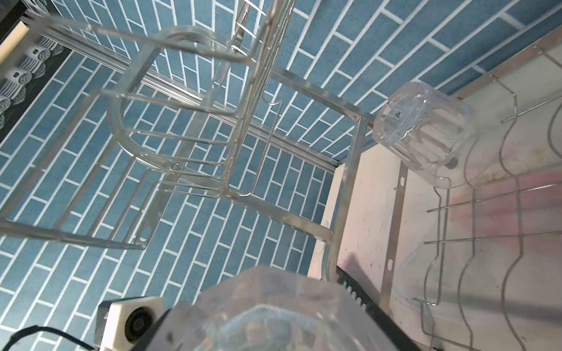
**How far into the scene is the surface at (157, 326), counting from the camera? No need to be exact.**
~0.07 m

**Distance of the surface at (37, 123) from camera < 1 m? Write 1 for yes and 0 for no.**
1

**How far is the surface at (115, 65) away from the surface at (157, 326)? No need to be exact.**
~0.79 m

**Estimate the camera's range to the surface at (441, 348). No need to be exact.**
~0.25 m

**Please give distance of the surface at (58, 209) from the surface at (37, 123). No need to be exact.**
~0.22 m

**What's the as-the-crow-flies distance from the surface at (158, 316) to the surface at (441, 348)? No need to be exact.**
~0.29 m

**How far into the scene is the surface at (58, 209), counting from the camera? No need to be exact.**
~0.53 m

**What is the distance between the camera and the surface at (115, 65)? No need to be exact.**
~0.65 m

